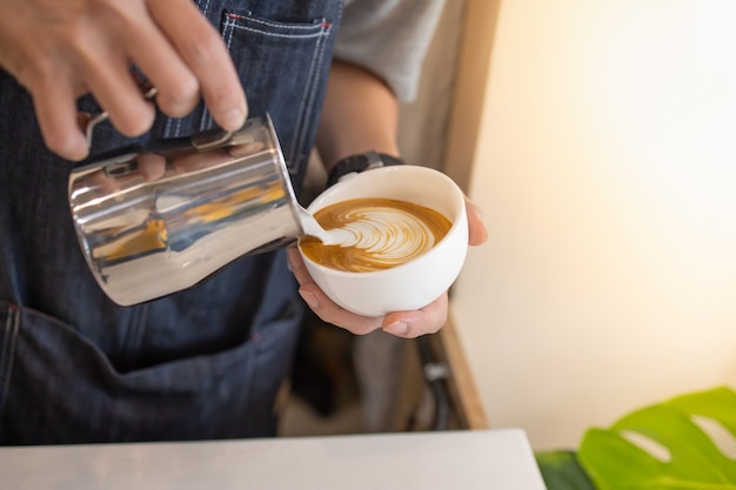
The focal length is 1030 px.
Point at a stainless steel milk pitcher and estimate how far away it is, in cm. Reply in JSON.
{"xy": [182, 208], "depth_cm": 52.5}
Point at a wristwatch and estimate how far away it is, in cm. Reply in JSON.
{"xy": [360, 165], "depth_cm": 67.6}
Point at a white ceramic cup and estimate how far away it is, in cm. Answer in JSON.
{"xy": [408, 274], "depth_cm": 54.6}
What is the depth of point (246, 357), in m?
0.759
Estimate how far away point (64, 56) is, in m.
0.479
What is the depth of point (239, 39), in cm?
63.5
